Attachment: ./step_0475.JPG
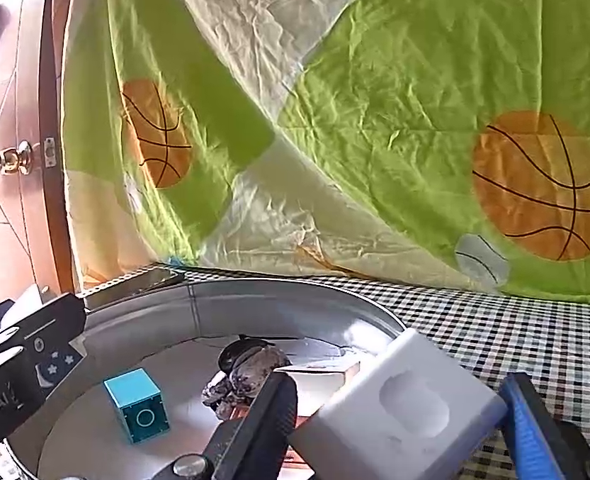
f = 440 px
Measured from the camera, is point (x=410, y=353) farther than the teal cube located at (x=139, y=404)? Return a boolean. False
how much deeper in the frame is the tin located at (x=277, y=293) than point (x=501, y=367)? Approx. 6.0 cm.
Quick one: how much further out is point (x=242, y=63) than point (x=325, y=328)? Approx. 16.8 cm.
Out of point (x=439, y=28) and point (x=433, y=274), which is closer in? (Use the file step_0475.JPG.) Point (x=439, y=28).
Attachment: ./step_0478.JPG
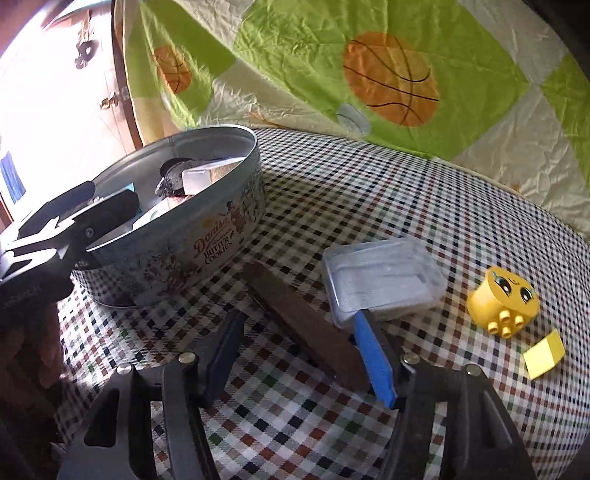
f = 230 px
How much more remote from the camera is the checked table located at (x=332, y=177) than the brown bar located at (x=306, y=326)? Approx. 15.2 cm.
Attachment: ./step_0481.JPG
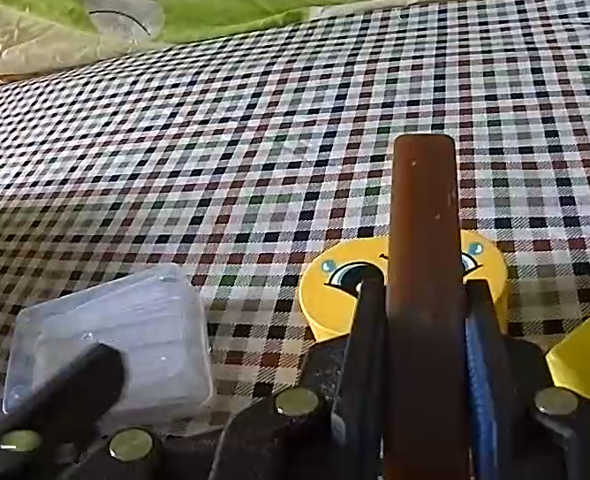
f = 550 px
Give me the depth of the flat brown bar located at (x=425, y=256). Approx. 11.4 cm.
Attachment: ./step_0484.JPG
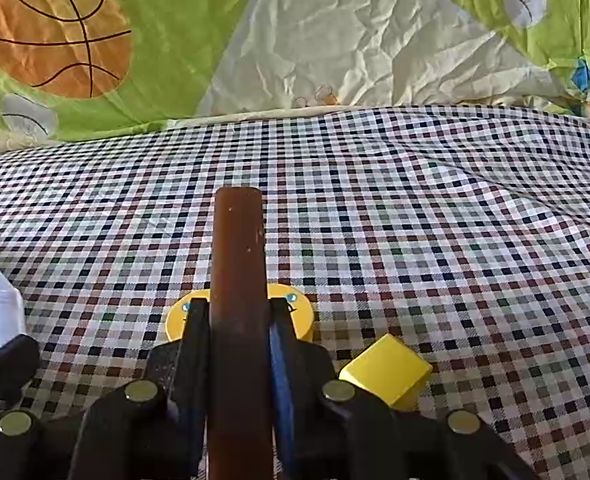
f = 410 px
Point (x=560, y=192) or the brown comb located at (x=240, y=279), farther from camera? Point (x=560, y=192).
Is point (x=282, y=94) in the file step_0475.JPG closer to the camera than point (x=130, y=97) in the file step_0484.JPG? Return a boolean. False
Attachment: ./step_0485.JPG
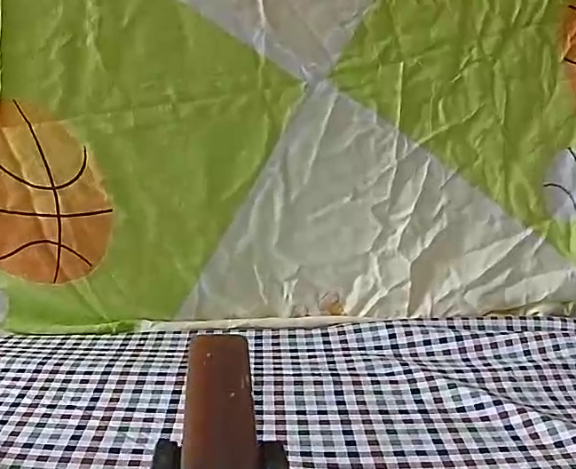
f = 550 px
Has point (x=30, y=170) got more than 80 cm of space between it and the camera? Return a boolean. False
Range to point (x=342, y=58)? Approx. 41.9 cm.
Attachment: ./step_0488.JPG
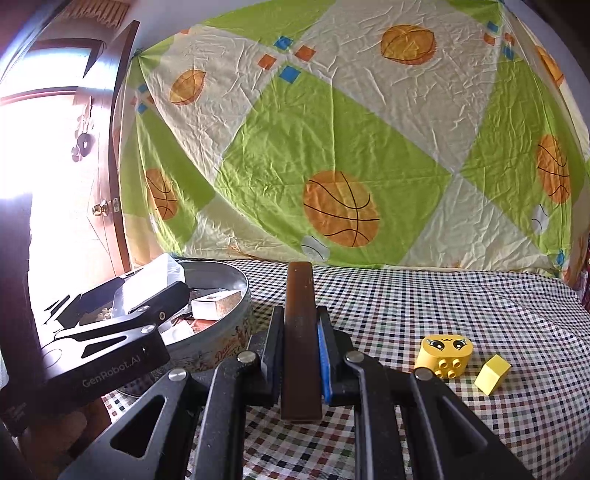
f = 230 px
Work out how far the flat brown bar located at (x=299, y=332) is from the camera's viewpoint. Approx. 10.0 cm.
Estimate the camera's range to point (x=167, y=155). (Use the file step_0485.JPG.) Approx. 41.3 cm.
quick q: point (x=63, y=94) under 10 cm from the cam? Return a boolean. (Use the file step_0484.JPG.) False
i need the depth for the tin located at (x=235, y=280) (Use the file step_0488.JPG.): Approx. 35.3 cm.
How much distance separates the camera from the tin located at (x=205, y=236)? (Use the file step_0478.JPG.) Approx. 15.1 cm.
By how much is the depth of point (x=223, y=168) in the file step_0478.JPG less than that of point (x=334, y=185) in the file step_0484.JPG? 10.5 cm.
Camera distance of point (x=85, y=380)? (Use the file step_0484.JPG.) Approx. 17.3 cm.
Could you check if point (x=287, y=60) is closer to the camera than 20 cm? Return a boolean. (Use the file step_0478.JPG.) False
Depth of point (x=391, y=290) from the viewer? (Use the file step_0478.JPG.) Approx. 13.3 cm.
